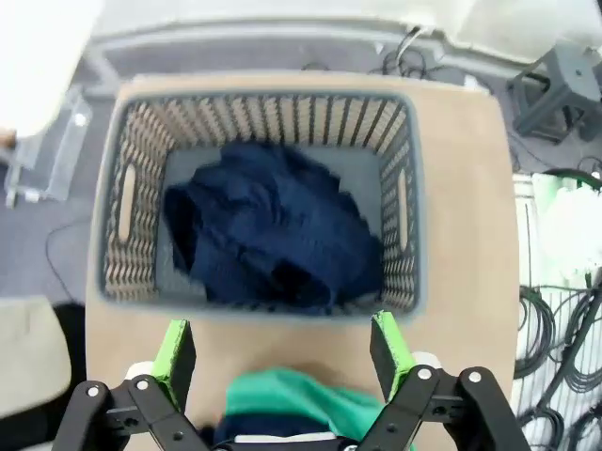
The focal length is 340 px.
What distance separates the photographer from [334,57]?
147.2 cm

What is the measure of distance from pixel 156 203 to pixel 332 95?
0.826 ft

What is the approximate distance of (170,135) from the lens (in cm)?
39.3

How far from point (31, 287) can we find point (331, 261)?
5.570ft

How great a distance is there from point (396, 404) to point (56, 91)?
668mm

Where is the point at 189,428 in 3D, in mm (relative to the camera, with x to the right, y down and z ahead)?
(-28, 51, 73)

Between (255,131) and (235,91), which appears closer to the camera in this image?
(235,91)

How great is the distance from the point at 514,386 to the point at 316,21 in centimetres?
164.2

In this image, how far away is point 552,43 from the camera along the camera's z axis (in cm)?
117.2

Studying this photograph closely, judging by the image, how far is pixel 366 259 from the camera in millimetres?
273

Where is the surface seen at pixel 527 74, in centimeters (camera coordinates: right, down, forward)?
(109.8, -73.6, 127.8)

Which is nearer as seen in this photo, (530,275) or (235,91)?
(235,91)

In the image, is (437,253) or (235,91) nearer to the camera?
(235,91)

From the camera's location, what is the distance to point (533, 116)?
1.228 metres

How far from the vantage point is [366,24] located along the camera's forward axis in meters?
1.446

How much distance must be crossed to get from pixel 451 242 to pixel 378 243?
0.353 feet

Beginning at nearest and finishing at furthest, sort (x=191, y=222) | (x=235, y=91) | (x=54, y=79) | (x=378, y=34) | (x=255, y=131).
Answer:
(x=235, y=91) < (x=191, y=222) < (x=255, y=131) < (x=54, y=79) < (x=378, y=34)

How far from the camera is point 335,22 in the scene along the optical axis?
1.451 metres

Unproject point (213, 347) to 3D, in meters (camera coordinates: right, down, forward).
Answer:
(-0.106, 0.147, 0.388)

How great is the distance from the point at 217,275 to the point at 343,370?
0.637 feet

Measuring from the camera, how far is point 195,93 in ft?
1.040

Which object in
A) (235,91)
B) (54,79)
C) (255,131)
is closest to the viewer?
(235,91)

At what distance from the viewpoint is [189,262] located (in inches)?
13.60
